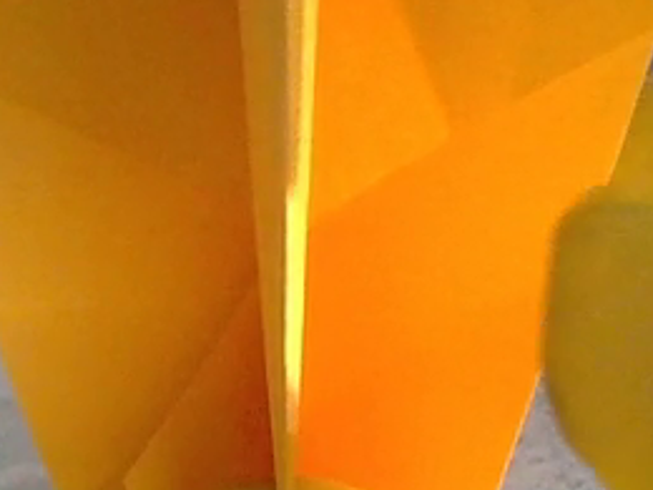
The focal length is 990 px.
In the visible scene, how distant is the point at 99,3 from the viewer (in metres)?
0.077

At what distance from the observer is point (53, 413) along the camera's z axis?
0.300 ft

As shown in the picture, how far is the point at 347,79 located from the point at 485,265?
0.022 m

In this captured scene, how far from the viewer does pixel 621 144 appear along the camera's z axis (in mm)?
89

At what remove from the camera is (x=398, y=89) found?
8.4 centimetres

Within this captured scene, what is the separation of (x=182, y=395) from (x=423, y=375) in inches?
0.90

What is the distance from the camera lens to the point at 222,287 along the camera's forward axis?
8.7 cm

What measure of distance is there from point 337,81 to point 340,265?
1.7 cm

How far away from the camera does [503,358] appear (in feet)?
0.316

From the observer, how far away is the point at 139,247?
85 millimetres

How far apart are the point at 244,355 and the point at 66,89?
0.029m

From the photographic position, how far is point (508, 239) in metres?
0.091

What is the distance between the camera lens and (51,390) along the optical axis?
9.0cm

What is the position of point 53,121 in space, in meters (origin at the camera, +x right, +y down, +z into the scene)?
(-0.022, -0.010, 0.079)

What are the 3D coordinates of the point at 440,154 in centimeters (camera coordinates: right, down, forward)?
(1.0, -0.8, 8.6)

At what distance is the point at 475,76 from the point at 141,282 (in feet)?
0.111

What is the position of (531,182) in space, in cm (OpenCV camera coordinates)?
(1.8, -0.6, 8.9)
